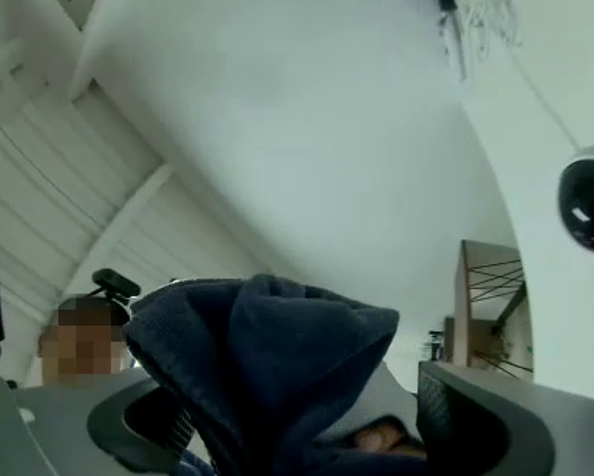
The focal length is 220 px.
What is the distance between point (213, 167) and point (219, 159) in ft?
0.35

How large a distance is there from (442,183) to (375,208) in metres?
0.43

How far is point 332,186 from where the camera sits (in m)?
1.34

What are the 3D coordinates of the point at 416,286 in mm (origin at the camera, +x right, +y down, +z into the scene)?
(1103, 441, 1839)

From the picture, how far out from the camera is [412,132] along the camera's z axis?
2.995 ft

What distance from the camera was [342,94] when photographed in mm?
898

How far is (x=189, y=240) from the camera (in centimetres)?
186.7

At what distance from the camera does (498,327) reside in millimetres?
1755

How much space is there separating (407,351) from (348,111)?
4057 millimetres

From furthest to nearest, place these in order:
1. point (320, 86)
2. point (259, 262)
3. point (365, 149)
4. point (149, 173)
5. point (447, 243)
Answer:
1. point (259, 262)
2. point (149, 173)
3. point (447, 243)
4. point (365, 149)
5. point (320, 86)

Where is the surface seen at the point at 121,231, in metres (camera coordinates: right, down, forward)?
(-1.268, -0.067, 1.381)

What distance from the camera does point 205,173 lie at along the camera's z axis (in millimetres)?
1617

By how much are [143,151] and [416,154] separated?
1.89 meters

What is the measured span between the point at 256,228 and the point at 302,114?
1.17 meters

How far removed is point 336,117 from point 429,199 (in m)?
0.69

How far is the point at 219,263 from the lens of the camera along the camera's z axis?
2141mm

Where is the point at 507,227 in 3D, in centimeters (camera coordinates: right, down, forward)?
(126.6, -9.1, 102.3)

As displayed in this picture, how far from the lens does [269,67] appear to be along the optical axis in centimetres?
89.3

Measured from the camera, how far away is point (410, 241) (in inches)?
57.15

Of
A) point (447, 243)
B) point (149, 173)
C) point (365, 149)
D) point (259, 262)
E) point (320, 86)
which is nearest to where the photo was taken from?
point (320, 86)

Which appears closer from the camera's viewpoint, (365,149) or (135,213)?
(365,149)

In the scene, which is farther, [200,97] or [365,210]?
[365,210]

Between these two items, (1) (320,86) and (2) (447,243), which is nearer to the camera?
(1) (320,86)
